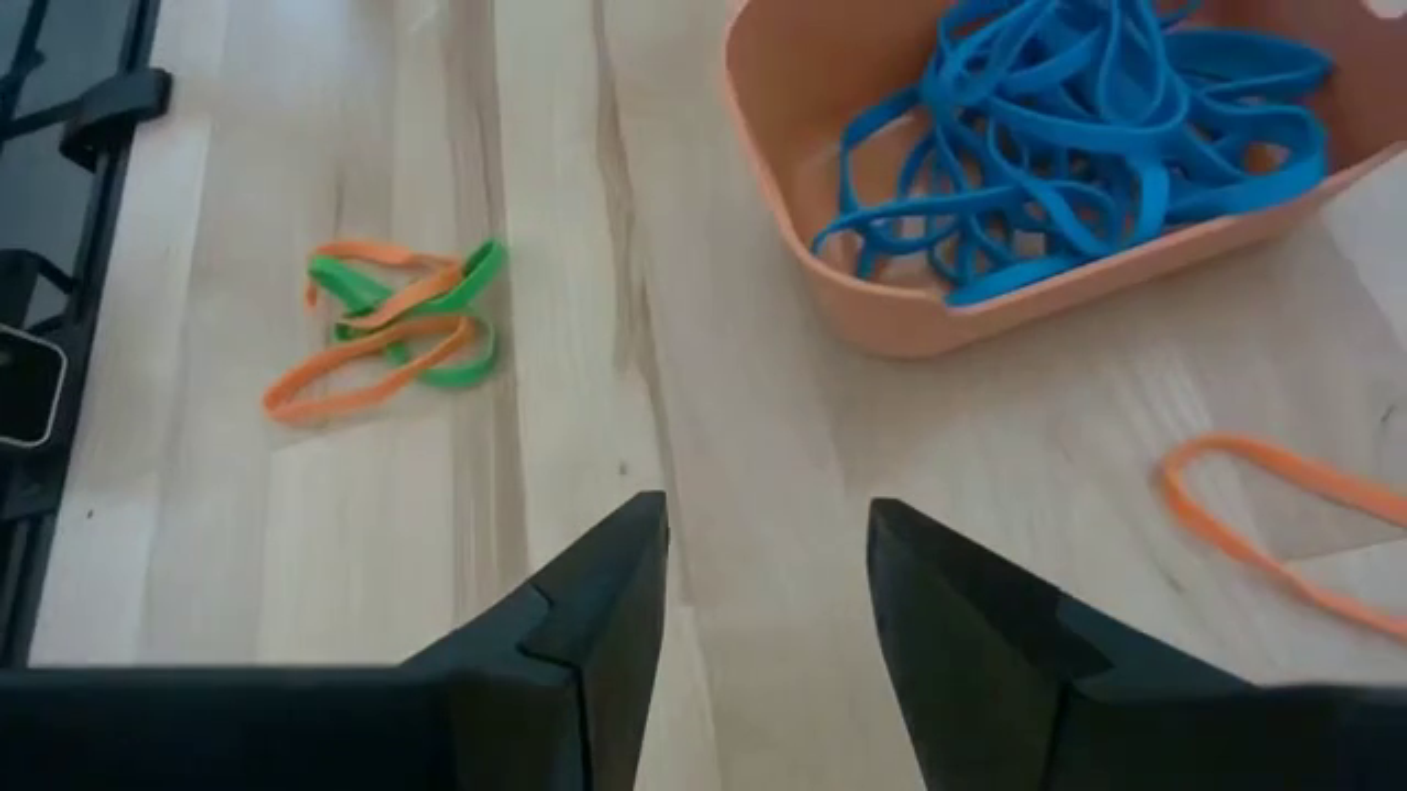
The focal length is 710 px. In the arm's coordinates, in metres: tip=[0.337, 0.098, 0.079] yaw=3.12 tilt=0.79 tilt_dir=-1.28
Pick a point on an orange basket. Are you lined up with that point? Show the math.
Orange basket: pixel (823, 56)
Spot straight below the gripper: (844, 588)
Error right in the picture ≈ 0.008 m, ignoring height (the point only appears left of the landing spot because of the viewpoint)
Error up in the picture ≈ 0.146 m
Picture right, in the arm's axes = (cos(yaw), sin(yaw)) = (cos(3.12), sin(3.12)) = (-1.000, 0.022)
Picture up, in the arm's axes = (-sin(yaw), cos(yaw)) = (-0.022, -1.000)
Move = error right · picture right + error up · picture up = 0.008 · (-1.000, 0.022) + 0.146 · (-0.022, -1.000) = (-0.011, -0.146) m
Goal = tip + move = (0.337, 0.098) + (-0.011, -0.146) = (0.326, -0.048) m
Distance to move = √((-0.011)² + (-0.146)²) = 0.146 m
Lined up (within 0.02 m)? 0.146 ≥ 0.02, so no
